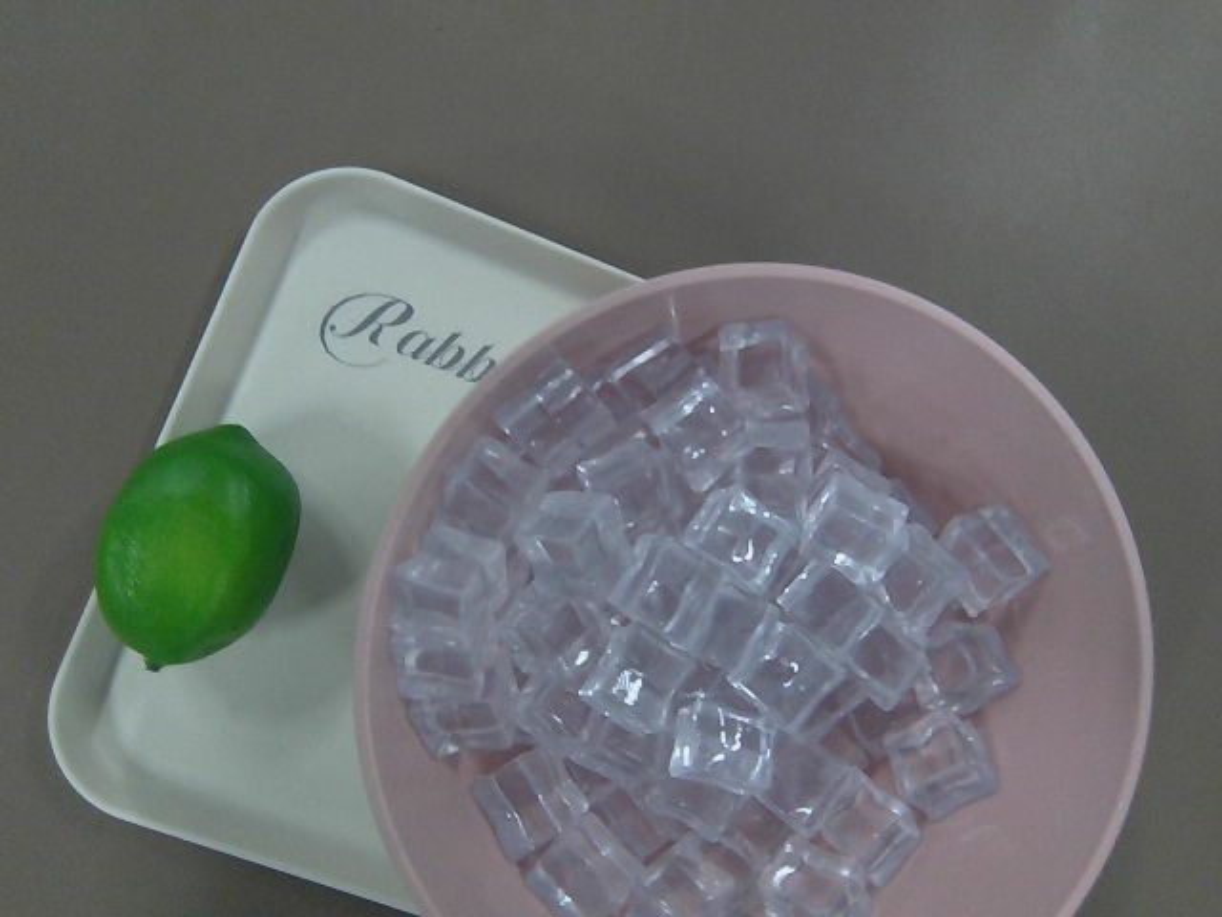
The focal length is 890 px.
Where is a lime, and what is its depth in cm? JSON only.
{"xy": [197, 543], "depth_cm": 24.6}
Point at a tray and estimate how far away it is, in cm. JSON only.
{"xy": [375, 295], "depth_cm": 30.1}
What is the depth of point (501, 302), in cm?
30.7
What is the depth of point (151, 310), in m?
0.294
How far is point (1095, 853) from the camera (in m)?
0.235
